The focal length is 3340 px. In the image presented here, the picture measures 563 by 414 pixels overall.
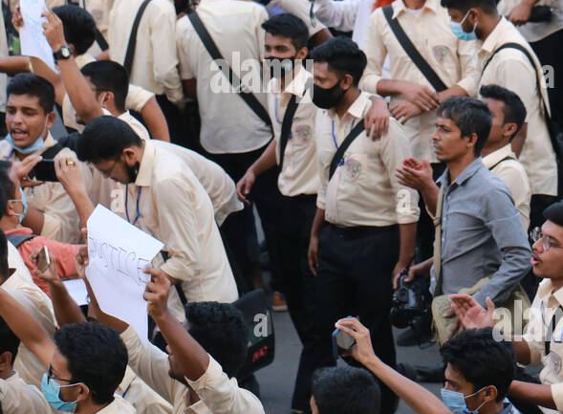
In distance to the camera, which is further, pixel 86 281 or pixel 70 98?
pixel 70 98

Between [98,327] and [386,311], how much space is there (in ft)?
14.1

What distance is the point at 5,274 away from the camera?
472 inches

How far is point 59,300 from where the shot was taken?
38.5ft

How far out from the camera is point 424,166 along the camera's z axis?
13012mm

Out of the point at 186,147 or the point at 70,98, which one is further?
the point at 186,147

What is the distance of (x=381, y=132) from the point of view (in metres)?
14.1

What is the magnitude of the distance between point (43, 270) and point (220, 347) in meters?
1.78

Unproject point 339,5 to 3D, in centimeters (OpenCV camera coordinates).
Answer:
(33, -113, 1875)

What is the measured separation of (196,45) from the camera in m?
16.7

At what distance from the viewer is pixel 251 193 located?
16.6 metres

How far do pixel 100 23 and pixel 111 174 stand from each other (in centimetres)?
537

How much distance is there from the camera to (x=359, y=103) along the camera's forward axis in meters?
14.3

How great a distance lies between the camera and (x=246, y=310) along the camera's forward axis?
1236cm

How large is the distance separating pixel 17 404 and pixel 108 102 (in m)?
4.10

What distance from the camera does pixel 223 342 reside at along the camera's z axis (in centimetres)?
1115

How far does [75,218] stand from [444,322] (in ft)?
9.31

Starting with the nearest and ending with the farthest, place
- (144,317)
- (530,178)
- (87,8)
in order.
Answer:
1. (144,317)
2. (530,178)
3. (87,8)

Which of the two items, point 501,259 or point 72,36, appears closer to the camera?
point 501,259

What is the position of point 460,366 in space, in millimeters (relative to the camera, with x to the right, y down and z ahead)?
(548, 489, 10261)

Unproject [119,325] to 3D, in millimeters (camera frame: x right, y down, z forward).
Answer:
(-572, 417, 11769)

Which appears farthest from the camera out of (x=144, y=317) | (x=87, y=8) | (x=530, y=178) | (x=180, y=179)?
(x=87, y=8)

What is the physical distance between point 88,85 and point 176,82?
231 cm
